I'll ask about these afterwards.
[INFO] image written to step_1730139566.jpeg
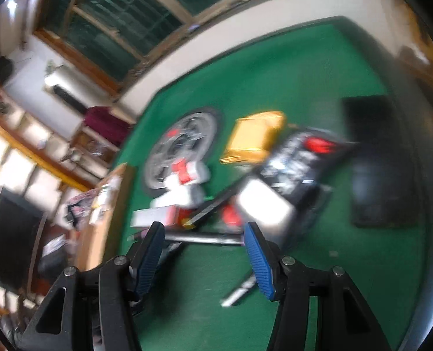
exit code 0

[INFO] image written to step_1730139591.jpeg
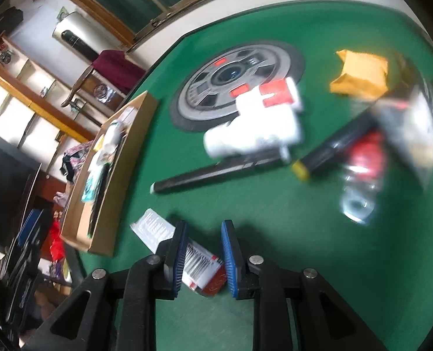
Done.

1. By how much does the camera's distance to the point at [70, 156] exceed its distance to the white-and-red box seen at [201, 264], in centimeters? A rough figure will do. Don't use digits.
one hundred eight centimetres
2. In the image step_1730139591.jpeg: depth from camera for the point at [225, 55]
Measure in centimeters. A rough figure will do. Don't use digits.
twenty-eight centimetres
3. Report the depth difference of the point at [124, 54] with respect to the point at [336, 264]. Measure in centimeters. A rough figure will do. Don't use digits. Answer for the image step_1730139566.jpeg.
one hundred twenty-one centimetres
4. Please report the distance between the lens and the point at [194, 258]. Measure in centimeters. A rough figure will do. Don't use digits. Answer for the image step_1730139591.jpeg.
ten centimetres
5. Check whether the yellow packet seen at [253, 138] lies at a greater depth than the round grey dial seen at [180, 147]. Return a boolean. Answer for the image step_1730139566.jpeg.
false
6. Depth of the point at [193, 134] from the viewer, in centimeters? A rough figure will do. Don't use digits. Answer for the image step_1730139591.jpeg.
twenty-one centimetres
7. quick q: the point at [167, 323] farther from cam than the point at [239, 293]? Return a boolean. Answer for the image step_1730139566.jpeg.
true
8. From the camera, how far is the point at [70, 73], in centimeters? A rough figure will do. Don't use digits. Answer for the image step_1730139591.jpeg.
one hundred seventeen centimetres
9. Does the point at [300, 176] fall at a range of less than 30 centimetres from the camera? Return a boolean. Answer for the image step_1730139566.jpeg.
true
